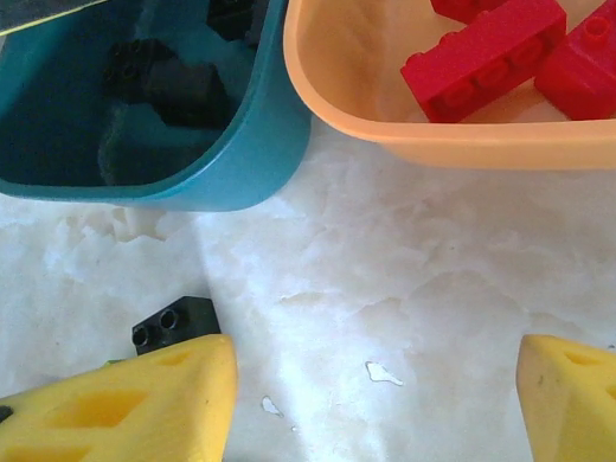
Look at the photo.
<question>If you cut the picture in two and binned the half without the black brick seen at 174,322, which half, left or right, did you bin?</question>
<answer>Right</answer>
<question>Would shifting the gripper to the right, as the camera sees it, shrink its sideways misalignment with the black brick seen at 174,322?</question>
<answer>No</answer>
